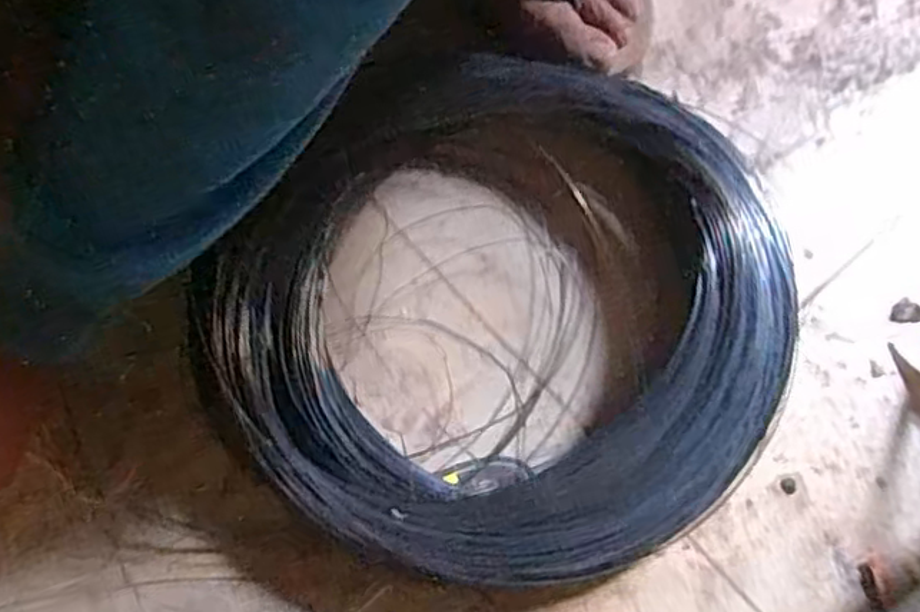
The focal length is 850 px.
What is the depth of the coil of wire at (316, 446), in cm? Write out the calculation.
Edges: (189, 321), (799, 321)
Real size ≈ 34.6 cm
Size in the image = 799 - 189 = 610 px
Depth = focal length × real size / size in the image = 850 × 34.6 / 610 = 48.2 cm
